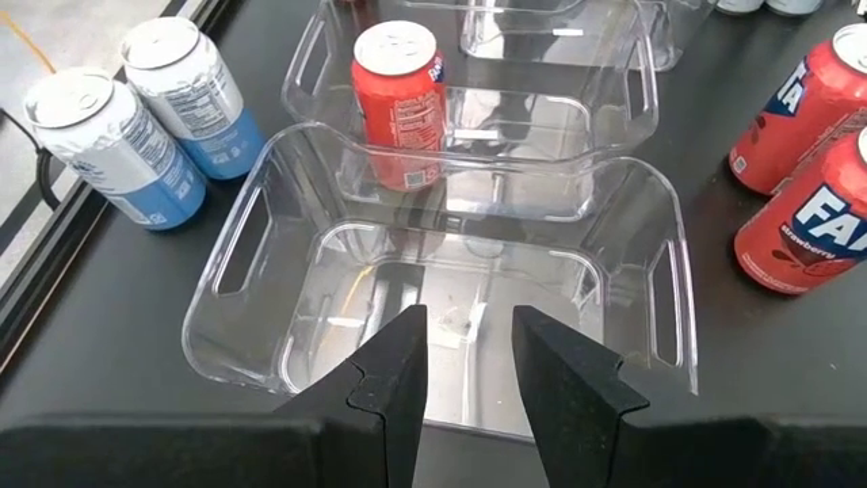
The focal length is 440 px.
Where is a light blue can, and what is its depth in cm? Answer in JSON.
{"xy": [179, 75], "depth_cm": 30.1}
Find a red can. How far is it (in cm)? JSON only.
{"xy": [814, 113], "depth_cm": 30.2}
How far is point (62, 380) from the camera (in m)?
0.321
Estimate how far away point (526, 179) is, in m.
0.304
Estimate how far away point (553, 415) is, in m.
0.079
